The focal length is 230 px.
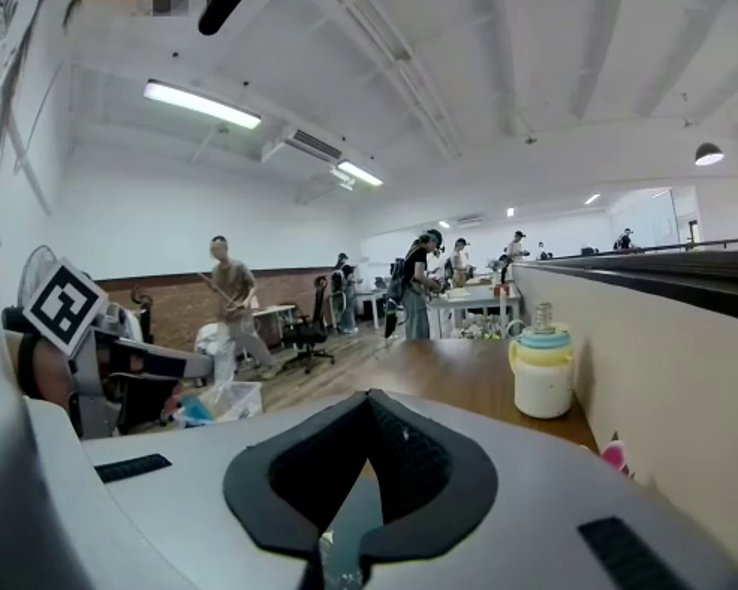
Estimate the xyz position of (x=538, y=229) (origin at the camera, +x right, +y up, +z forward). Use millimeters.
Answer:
(3571, 1327, 3949)

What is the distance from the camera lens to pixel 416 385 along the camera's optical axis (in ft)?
1.94

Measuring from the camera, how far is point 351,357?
3.06 m

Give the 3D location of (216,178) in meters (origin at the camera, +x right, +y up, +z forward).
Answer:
(-2.411, 1.789, 2.861)

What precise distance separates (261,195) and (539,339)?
429.5 centimetres

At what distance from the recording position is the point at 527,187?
11.160 ft

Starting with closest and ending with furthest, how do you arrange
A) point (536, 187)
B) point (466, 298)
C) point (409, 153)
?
point (466, 298) → point (536, 187) → point (409, 153)

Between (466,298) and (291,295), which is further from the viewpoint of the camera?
(291,295)

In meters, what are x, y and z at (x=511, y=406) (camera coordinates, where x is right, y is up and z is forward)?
(0.298, -0.240, 0.405)

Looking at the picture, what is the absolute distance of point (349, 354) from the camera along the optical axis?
321.5 cm

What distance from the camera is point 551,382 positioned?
323mm

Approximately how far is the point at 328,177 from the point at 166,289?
318.6 centimetres

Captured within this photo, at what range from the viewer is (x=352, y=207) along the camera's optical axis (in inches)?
219.42

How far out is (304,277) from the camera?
169.14 inches

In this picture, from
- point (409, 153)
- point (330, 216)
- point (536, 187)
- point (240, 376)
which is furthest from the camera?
point (330, 216)

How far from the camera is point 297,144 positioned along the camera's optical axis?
2387mm

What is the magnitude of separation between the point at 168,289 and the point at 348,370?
8.546 feet

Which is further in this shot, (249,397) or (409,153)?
(409,153)

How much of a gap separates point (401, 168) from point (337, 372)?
4.29 metres

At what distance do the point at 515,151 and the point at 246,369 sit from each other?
587.0 centimetres

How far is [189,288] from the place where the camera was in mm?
2657

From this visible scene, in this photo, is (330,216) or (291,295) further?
(330,216)

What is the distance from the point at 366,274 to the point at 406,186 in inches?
95.36
